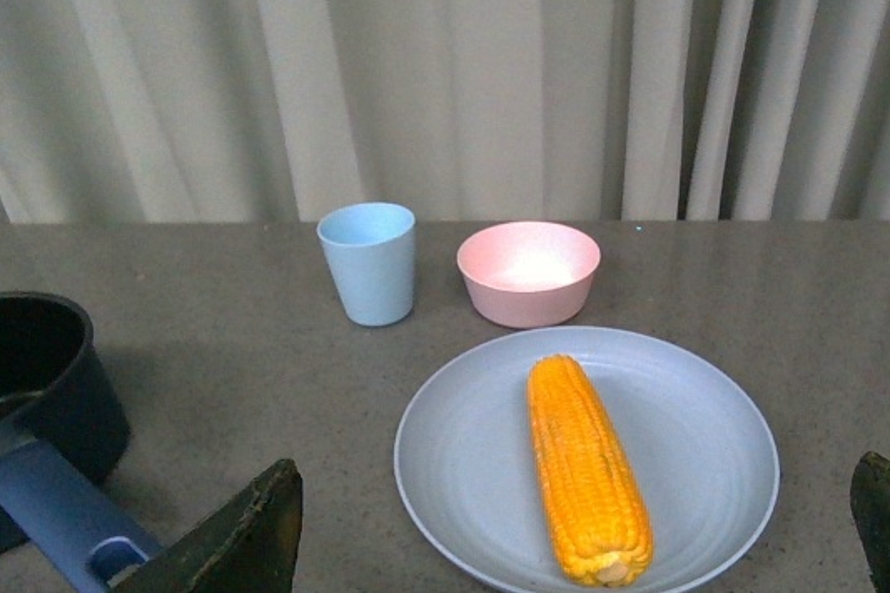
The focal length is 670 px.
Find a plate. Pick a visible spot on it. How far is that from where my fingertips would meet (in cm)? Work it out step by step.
Where the fingertips would meet: pixel (572, 474), depth ≈ 10.0 cm
Plate: pixel (698, 443), depth ≈ 41.7 cm
Ahead = object depth − fingertip depth = 41.7 − 10.0 = 31.7 cm
Right of the fingertips ≈ 10.4 cm
Down from the fingertips ≈ 5.2 cm
Distance = √(ahead² + right² + down²) = √(31.7² + 10.4² + 5.2²) = 33.8 cm
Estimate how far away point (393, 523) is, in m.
0.377
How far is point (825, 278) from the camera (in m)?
0.604
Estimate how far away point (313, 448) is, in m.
0.428
